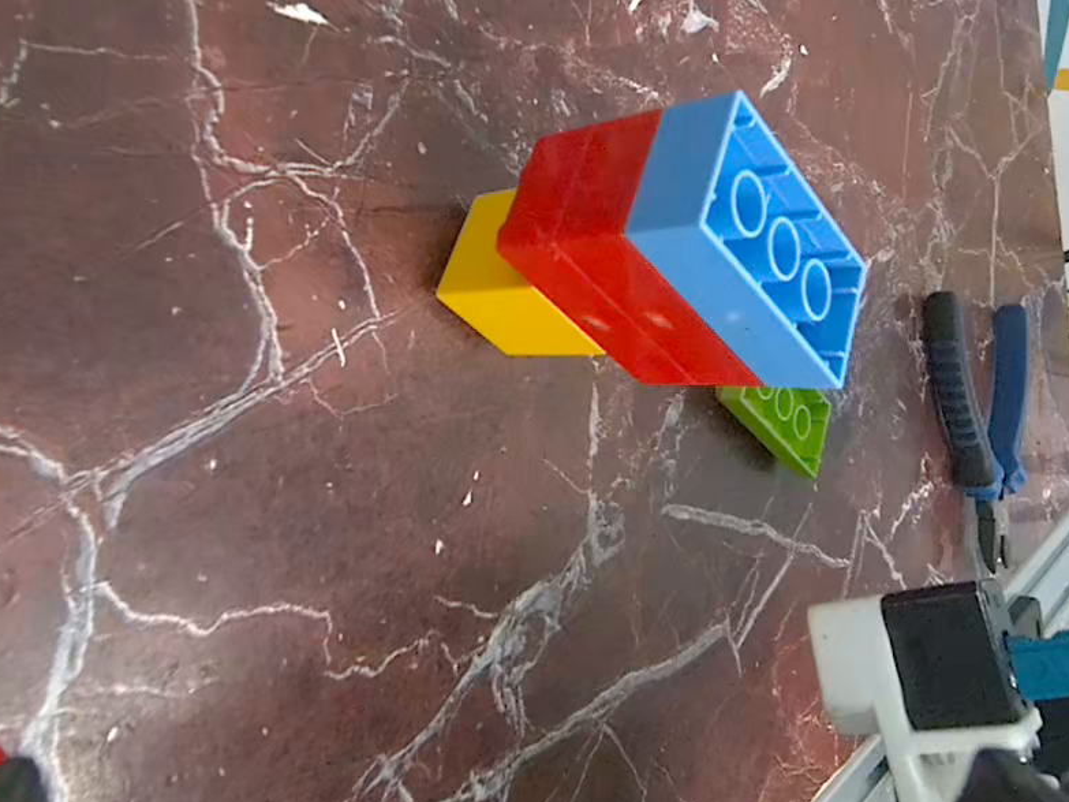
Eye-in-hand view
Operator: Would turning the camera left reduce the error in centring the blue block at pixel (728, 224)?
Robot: No
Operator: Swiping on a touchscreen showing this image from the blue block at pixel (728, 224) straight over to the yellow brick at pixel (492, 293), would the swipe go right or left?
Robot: Left
